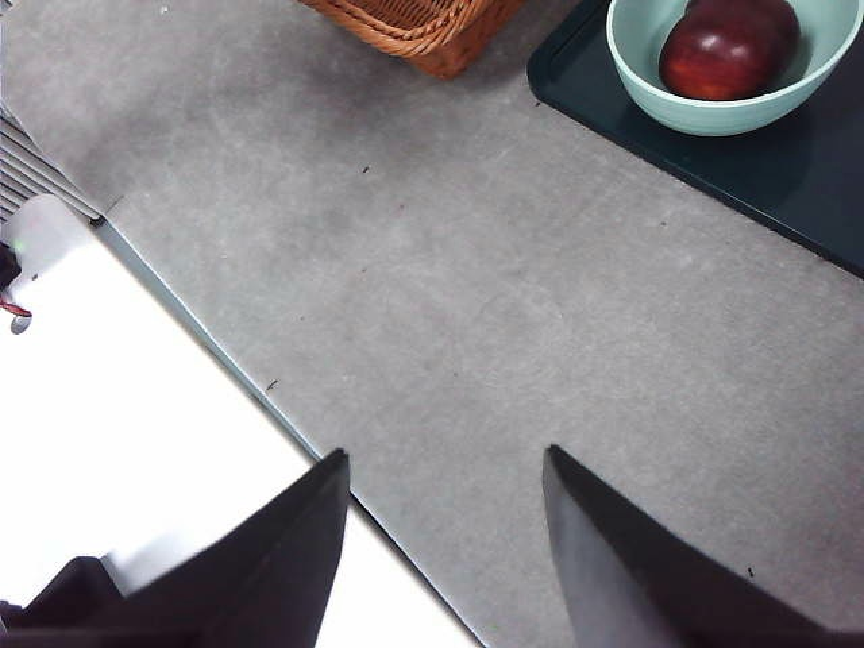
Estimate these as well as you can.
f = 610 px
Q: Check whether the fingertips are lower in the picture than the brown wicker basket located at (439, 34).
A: yep
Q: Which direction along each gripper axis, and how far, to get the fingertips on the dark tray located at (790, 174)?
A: right 18.6 cm, then up 2.7 cm, then forward 23.0 cm
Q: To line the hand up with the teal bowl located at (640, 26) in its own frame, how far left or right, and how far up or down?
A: right 11.2 cm, then up 10.3 cm
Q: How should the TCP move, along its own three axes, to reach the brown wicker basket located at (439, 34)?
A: left 0.2 cm, then up 10.0 cm, then forward 29.4 cm
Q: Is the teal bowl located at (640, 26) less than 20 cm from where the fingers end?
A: nope
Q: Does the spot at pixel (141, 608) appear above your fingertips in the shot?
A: nope
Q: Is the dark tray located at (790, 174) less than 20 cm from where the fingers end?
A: nope
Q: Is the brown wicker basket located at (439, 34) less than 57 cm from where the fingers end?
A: yep
